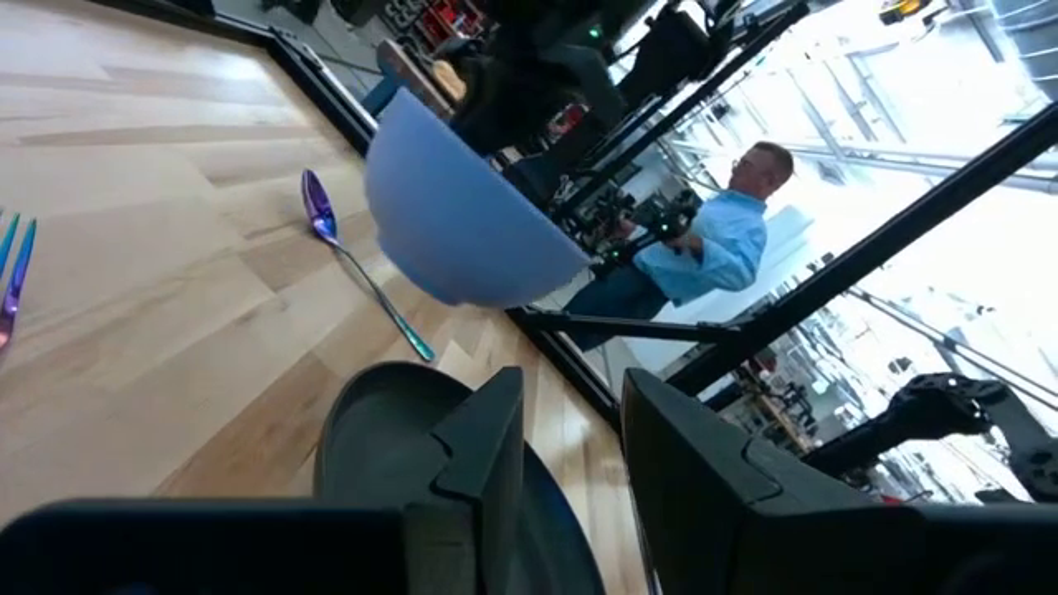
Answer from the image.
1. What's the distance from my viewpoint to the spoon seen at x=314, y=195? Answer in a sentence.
From the viewpoint of this photo, the spoon seen at x=314, y=195 is 49.0 centimetres away.
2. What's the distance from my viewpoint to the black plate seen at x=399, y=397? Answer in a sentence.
From the viewpoint of this photo, the black plate seen at x=399, y=397 is 38.7 centimetres away.
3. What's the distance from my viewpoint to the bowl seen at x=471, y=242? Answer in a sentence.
From the viewpoint of this photo, the bowl seen at x=471, y=242 is 24.9 centimetres away.
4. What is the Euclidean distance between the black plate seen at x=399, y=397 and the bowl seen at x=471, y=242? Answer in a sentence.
The segment joining the black plate seen at x=399, y=397 and the bowl seen at x=471, y=242 has a length of 18.1 centimetres.
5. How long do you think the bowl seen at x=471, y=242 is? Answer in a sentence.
Lengthwise, the bowl seen at x=471, y=242 comes in at around 11.2 centimetres.
